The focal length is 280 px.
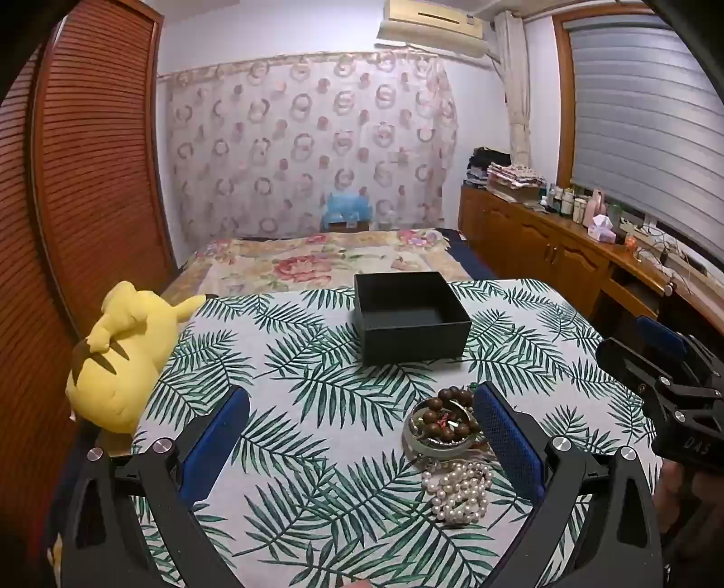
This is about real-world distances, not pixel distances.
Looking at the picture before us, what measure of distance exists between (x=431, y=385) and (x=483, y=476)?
123mm

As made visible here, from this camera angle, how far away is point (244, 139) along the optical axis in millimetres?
1675

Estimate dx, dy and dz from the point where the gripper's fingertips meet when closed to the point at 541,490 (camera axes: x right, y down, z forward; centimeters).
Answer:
(4.8, 1.4, -8.0)

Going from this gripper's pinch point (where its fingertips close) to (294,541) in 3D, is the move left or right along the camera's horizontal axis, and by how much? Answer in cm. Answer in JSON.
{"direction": "left", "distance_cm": 5.3}

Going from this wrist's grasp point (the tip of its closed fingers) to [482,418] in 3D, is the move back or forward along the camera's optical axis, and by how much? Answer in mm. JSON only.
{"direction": "back", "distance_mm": 28}

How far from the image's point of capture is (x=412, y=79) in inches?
62.70

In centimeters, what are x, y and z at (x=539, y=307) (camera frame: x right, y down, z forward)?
(31.9, -0.1, 42.8)

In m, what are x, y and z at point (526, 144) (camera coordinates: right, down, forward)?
(1.273, -1.265, 1.601)

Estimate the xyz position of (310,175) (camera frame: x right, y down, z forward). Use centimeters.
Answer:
(-39.2, -101.3, 193.9)

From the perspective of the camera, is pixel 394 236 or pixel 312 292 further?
pixel 394 236

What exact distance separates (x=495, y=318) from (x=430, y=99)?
2.120 m

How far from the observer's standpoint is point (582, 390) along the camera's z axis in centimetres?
27.0

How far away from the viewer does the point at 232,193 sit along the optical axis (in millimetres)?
1876

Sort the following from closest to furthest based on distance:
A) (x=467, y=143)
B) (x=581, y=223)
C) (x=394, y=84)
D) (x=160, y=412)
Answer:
(x=160, y=412), (x=581, y=223), (x=394, y=84), (x=467, y=143)

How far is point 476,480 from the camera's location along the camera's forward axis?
0.198 meters

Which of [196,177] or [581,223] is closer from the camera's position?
[581,223]

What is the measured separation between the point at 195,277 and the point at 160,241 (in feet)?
0.991

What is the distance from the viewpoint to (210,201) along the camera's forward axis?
186.7cm

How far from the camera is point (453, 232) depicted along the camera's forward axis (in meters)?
1.557

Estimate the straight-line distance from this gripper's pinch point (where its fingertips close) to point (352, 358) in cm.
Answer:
20.9

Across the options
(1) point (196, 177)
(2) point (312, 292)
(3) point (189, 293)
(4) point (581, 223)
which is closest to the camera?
(2) point (312, 292)

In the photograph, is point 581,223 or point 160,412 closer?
point 160,412

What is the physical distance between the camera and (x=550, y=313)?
41.2 cm

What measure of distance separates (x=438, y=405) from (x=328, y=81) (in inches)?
87.46

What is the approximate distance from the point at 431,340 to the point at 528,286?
0.320m

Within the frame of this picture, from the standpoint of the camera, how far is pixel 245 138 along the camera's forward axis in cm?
167.0

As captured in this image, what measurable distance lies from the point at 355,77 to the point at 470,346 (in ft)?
7.065
